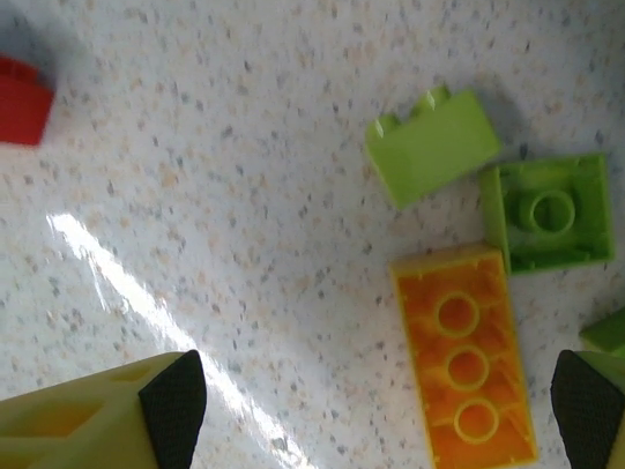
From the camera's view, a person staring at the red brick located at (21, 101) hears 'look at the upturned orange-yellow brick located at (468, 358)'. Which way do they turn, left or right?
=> right
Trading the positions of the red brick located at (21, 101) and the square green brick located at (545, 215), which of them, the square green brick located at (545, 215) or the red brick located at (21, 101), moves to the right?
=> the red brick
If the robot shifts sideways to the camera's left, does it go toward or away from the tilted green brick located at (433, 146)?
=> away from
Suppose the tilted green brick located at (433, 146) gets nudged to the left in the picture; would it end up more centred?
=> yes
